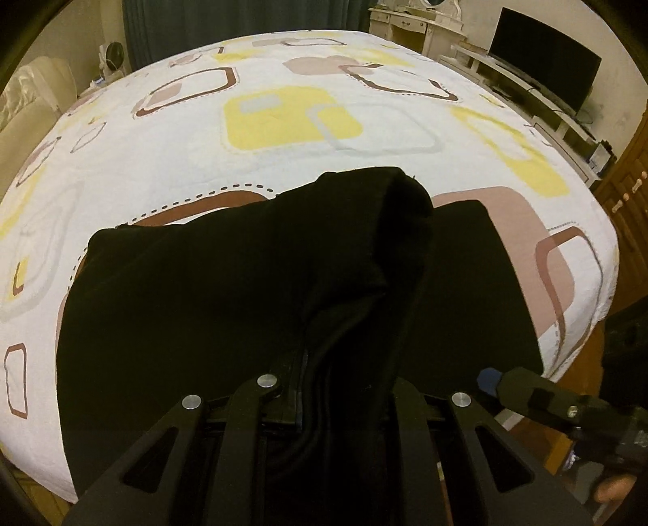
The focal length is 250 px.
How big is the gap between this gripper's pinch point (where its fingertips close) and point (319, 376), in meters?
0.047

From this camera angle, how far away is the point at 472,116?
367 millimetres

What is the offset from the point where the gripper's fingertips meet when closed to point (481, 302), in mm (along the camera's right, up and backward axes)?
(101, 13, -7)

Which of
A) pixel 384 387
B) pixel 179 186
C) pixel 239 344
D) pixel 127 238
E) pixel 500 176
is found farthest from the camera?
pixel 500 176

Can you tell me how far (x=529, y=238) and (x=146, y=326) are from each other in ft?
1.194

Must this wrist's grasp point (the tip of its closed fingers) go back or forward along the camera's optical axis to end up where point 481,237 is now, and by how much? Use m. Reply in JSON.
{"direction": "forward", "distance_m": 0.029}

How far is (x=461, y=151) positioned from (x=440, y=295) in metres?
0.266

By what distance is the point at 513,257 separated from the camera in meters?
0.201

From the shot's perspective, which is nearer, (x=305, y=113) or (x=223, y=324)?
(x=223, y=324)

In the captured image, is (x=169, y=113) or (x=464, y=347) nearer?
(x=464, y=347)

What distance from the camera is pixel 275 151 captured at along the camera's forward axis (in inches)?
9.95

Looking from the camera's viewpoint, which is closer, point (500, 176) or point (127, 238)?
point (127, 238)

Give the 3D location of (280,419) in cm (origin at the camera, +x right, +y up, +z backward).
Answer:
(-1.3, -4.4, -6.2)

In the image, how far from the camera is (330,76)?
40.0 cm

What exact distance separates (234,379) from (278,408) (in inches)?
2.03

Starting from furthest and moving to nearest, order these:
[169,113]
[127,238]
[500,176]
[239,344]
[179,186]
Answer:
[169,113]
[500,176]
[179,186]
[127,238]
[239,344]

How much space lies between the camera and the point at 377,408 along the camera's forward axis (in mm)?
68

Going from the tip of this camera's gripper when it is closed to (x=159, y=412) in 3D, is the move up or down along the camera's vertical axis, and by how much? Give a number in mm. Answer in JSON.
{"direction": "down", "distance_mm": 40}

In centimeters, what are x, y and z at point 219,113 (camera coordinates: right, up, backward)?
(-16.8, 24.6, -30.8)

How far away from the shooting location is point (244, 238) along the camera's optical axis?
12.9 cm

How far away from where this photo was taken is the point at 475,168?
0.886 feet

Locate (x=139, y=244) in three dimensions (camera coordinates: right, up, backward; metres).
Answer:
(-0.130, 0.017, -0.136)

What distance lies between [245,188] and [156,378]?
0.598ft

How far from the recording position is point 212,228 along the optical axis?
137 millimetres

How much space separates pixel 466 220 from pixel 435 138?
20.4 cm

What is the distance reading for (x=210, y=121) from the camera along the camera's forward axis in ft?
0.963

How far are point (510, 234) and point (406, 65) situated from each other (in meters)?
0.645
